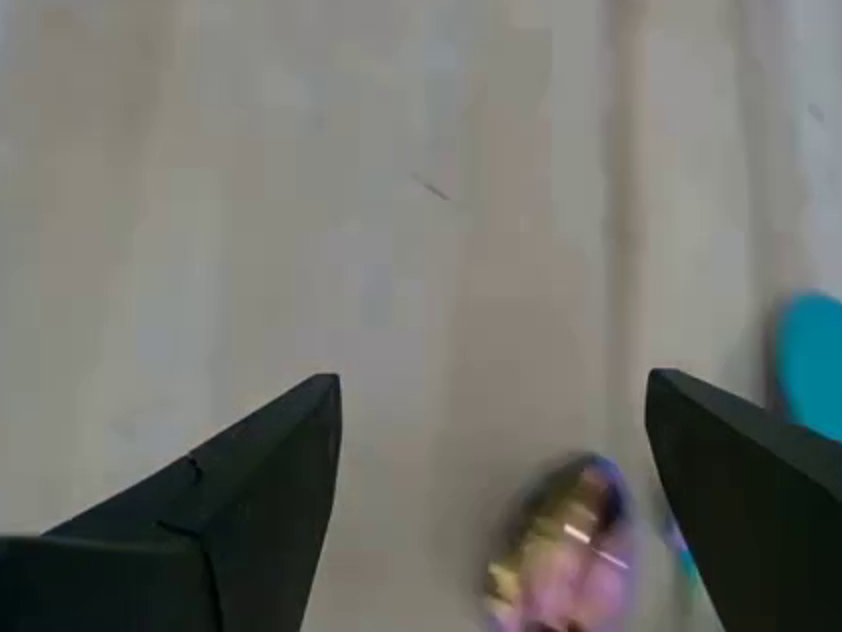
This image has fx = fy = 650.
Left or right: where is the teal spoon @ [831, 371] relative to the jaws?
Right
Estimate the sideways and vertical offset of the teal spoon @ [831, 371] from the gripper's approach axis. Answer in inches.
Right 4.4 in; down 1.5 in
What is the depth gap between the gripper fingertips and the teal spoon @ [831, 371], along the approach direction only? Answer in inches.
Approximately 3.0 in
